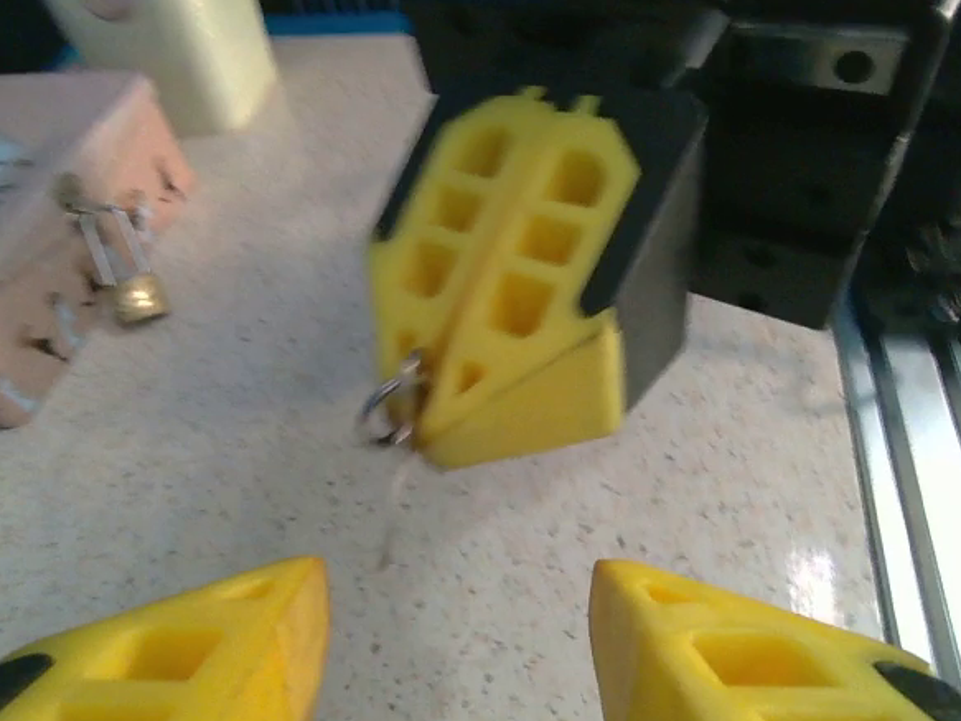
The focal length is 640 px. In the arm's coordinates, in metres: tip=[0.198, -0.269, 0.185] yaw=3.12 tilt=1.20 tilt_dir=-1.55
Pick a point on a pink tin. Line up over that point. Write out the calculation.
Pink tin: at (20, 245)
Going straight down, the gripper lands: below the picture
Gap right in the picture ≈ -0.250 m
Gap up in the picture ≈ 0.237 m
Picture right, in the arm's axes = (cos(yaw), sin(yaw)) = (cos(3.12), sin(3.12)) = (-1.000, 0.022)
Picture up, in the arm's axes = (-sin(yaw), cos(yaw)) = (-0.022, -1.000)
Move = gap right · picture right + gap up · picture up = -0.250 · (-1.000, 0.022) + 0.237 · (-0.022, -1.000) = (0.245, -0.242) m
Target = tip + move = (0.198, -0.269) + (0.245, -0.242) = (0.443, -0.511) m
Distance to move = √(0.245² + (-0.242)²) = 0.344 m
Lined up before the move (within 0.02 m)? 0.344 ≥ 0.02, so no
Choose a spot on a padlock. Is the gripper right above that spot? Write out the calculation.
Padlock: at (137, 297)
Going straight down, the gripper lands: below the picture
Gap right in the picture ≈ -0.213 m
Gap up in the picture ≈ 0.247 m
Picture right, in the arm's axes = (cos(yaw), sin(yaw)) = (cos(3.12), sin(3.12)) = (-1.000, 0.022)
Picture up, in the arm's axes = (-sin(yaw), cos(yaw)) = (-0.022, -1.000)
Move = gap right · picture right + gap up · picture up = -0.213 · (-1.000, 0.022) + 0.247 · (-0.022, -1.000) = (0.208, -0.252) m
Target = tip + move = (0.198, -0.269) + (0.208, -0.252) = (0.406, -0.521) m
Distance to move = √(0.208² + (-0.252)²) = 0.327 m
Lined up (within 0.02 m)? 0.327 ≥ 0.02, so no
